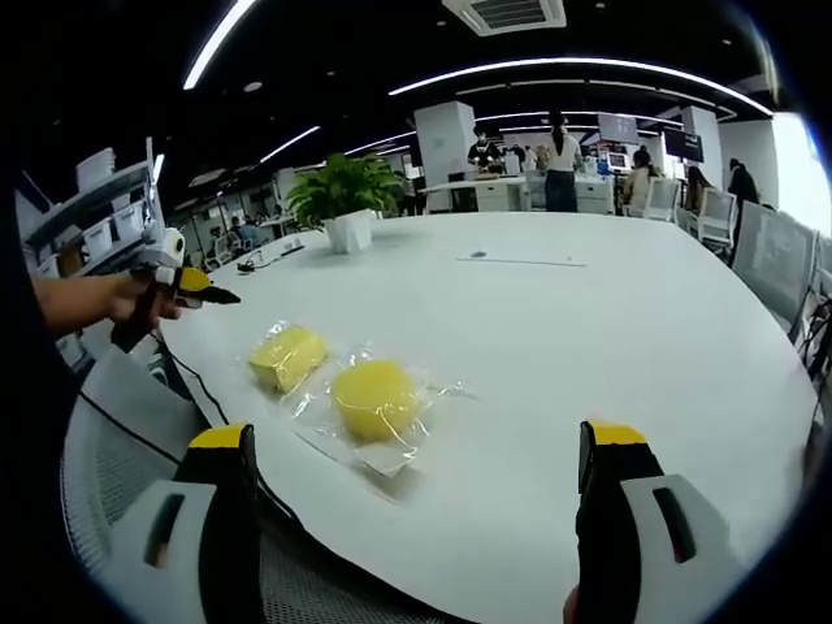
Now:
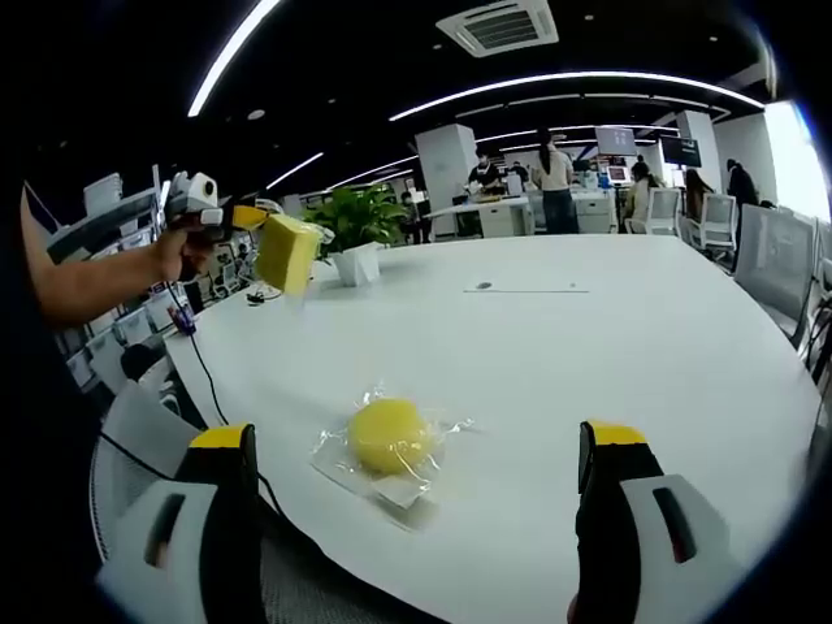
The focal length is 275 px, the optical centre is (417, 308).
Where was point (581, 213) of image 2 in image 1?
[580, 196]
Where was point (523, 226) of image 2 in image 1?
[519, 205]
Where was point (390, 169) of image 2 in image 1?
[387, 144]
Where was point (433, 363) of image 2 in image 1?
[424, 327]
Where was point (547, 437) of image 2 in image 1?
[543, 405]
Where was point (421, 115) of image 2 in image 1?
[421, 90]
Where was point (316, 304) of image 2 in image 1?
[306, 271]
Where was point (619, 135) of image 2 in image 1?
[622, 123]
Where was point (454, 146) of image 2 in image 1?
[453, 123]
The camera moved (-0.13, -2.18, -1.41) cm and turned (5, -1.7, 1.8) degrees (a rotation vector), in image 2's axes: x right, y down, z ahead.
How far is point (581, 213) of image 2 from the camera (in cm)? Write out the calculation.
In image 1: (580, 196)
Lens distortion: too large to triangulate
Depth ≈ 247.4 cm
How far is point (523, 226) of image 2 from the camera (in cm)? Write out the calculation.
In image 1: (519, 205)
Lens distortion: too large to triangulate
Depth ≈ 319.1 cm
